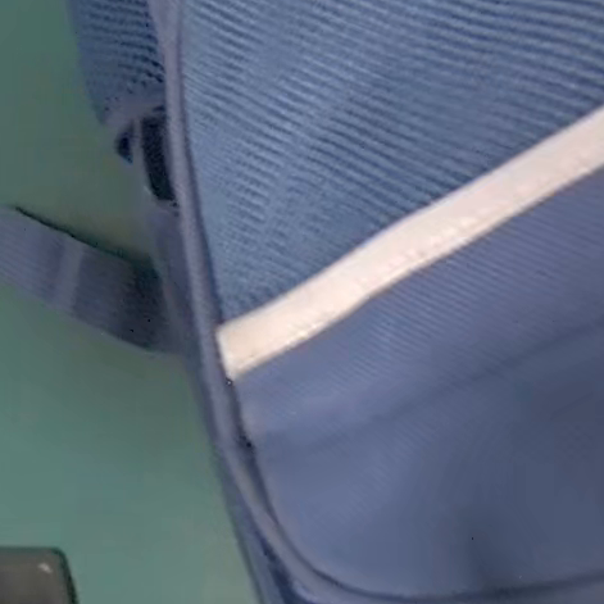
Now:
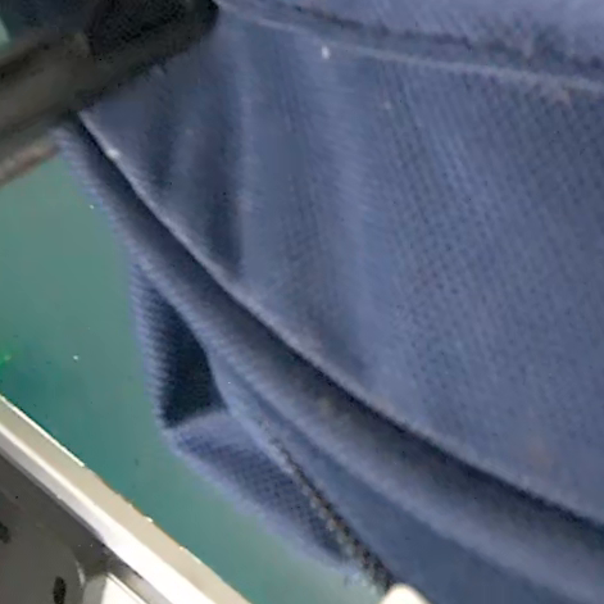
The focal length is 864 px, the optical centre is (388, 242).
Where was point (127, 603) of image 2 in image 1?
out of view
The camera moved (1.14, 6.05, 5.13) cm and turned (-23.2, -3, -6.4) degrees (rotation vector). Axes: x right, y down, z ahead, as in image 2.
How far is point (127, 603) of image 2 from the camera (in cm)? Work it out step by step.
Same point in image 1: out of view, so can't triangulate
Depth ≈ 29.2 cm
